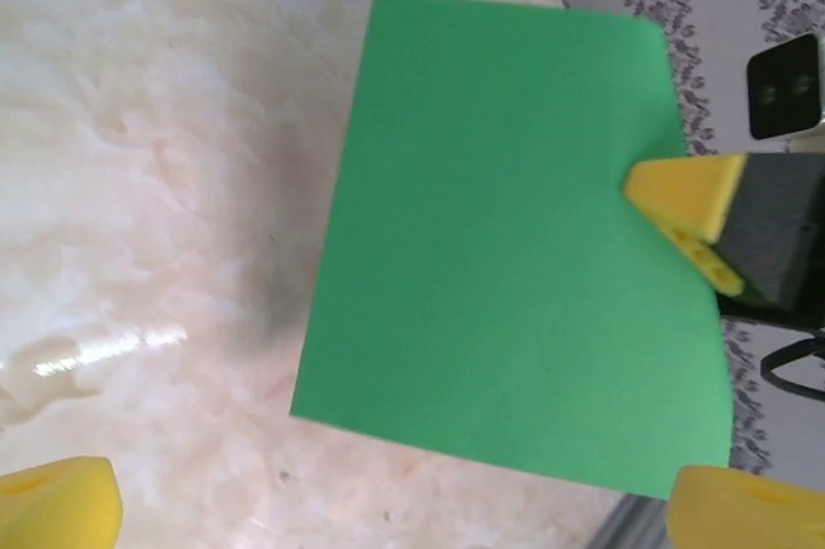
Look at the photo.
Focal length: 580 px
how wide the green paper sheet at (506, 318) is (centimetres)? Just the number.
13.8

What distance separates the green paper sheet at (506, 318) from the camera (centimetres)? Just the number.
22.1

